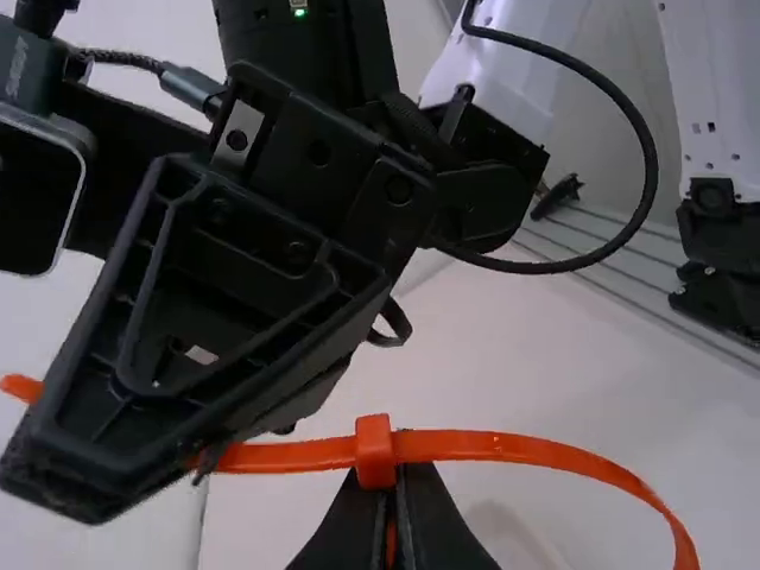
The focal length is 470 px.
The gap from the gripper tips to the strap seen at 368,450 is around 2.2 cm.
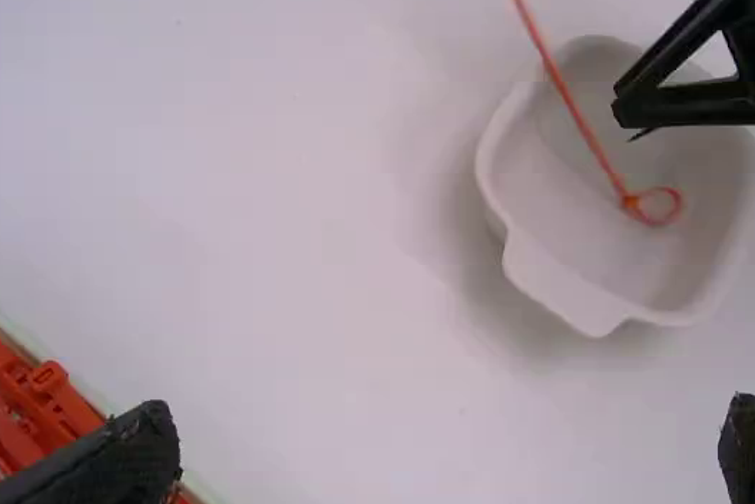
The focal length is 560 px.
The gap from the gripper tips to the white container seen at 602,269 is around 22.9 cm.
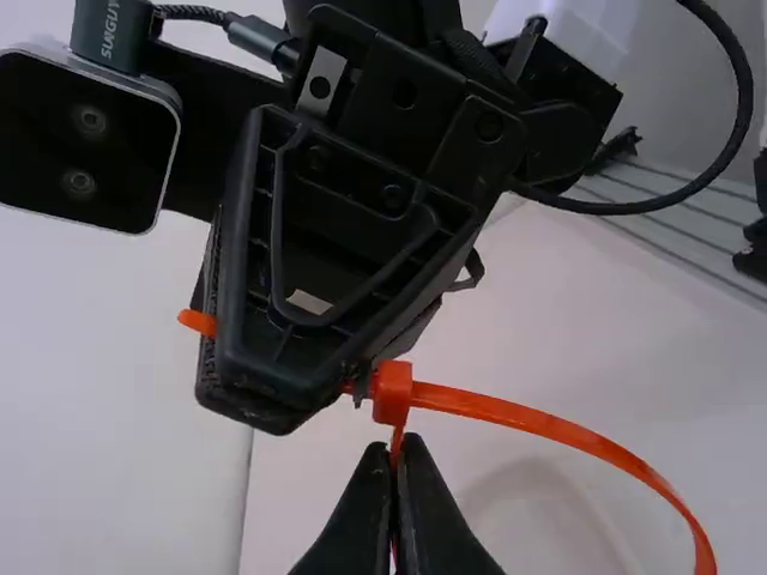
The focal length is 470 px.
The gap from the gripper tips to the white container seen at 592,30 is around 22.6 cm.
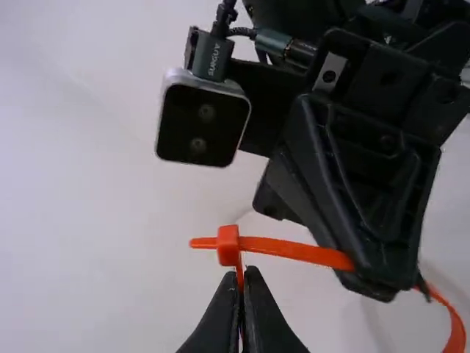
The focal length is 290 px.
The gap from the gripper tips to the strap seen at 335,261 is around 3.1 cm.
